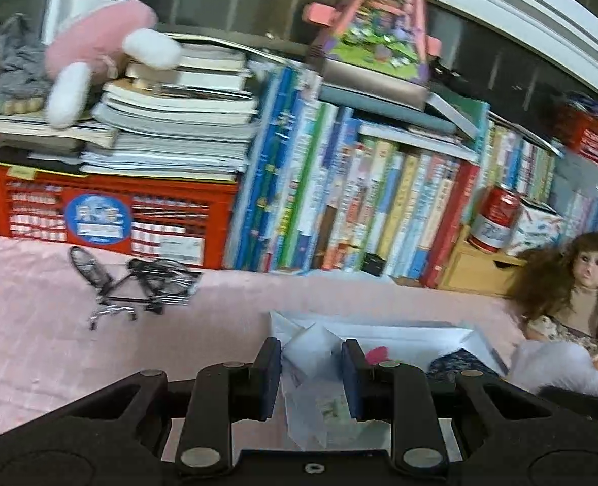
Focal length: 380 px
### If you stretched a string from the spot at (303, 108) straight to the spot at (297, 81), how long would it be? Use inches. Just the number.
1.6

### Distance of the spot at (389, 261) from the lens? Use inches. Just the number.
25.5

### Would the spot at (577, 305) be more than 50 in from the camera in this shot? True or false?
false

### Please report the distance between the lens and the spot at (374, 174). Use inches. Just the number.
22.1

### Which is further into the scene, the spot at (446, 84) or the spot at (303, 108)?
spot at (446, 84)

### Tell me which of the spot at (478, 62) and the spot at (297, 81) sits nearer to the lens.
spot at (297, 81)

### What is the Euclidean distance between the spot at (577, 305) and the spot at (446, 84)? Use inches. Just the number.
17.2

